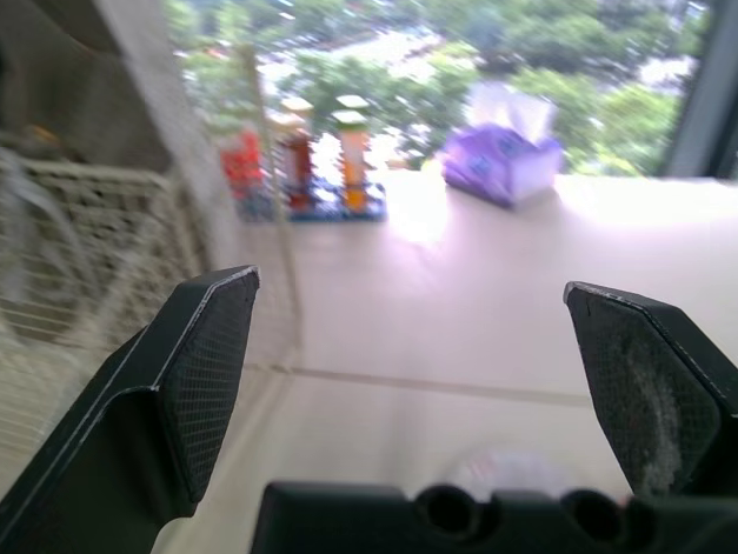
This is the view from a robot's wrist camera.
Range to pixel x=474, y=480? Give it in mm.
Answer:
253 millimeters.
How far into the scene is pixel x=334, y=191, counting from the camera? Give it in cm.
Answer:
56.9 centimeters.
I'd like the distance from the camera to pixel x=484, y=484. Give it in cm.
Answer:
25.1 centimeters.
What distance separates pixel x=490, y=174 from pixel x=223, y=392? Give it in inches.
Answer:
20.4 inches.
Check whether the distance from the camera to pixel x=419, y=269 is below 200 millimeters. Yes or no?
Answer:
No.
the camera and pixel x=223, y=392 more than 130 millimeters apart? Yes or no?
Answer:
No.
